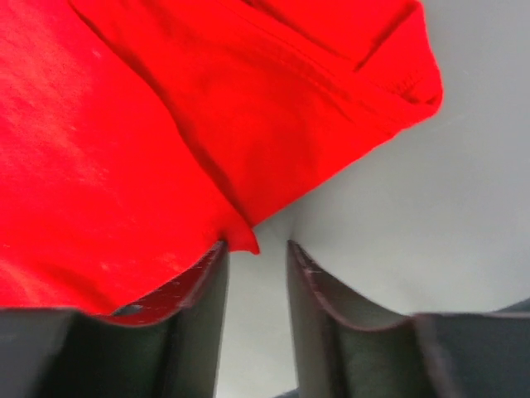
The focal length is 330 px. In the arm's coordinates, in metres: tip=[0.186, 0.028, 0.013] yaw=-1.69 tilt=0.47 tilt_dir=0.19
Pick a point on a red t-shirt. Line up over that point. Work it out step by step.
Red t-shirt: pixel (125, 149)
Where the gripper would land: (256, 245)
Error right in the picture ≈ -0.052 m
Error up in the picture ≈ 0.045 m
Picture right, in the arm's axes = (cos(yaw), sin(yaw)) = (cos(-1.69), sin(-1.69)) = (-0.119, -0.993)
Picture up, in the arm's axes = (-sin(yaw), cos(yaw)) = (0.993, -0.119)
Move = error right × picture right + error up × picture up = -0.052 × (-0.119, -0.993) + 0.045 × (0.993, -0.119) = (0.051, 0.046) m
Goal = tip + move = (0.186, 0.028) + (0.051, 0.046) = (0.237, 0.074) m
Length of the move = √(0.051² + 0.046²) = 0.069 m
Lined up already (within 0.02 m)? 0.069 ≥ 0.02, so no
